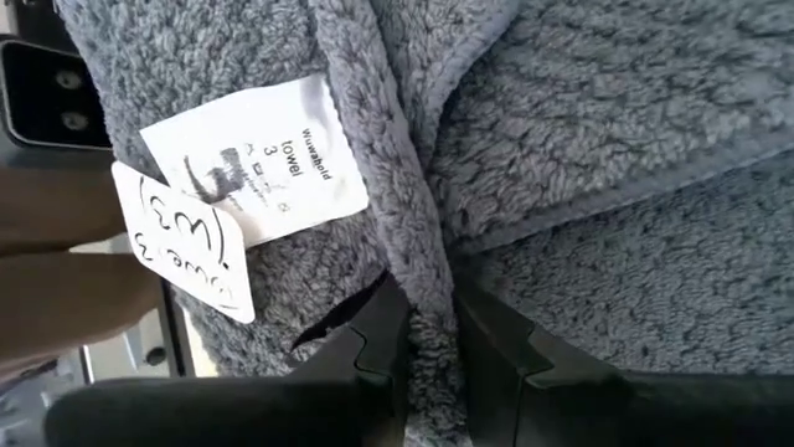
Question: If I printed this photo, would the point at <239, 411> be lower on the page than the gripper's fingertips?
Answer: Yes.

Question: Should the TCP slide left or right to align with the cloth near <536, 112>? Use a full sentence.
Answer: In the photo, the cloth near <536, 112> is found to the right of the gripper.

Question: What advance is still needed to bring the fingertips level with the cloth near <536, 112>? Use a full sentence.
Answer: In the gripper's forward direction, the gap from the tips to the cloth near <536, 112> measures 9 mm.

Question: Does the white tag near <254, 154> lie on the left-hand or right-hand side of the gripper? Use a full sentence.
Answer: To reach the white tag near <254, 154>, the hand has to go left.

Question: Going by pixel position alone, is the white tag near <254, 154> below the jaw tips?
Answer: No.

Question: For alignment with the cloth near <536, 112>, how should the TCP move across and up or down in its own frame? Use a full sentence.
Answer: In the gripper frame, pointing the fingers straight at the cloth near <536, 112> calls for a shift of 24 mm to the right and 47 mm up.

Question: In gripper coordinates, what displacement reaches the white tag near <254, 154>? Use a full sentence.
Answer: Measured from the fingertips in the gripper's own frame, the white tag near <254, 154> lies 50 mm to the left, 35 mm up and 17 mm forward.

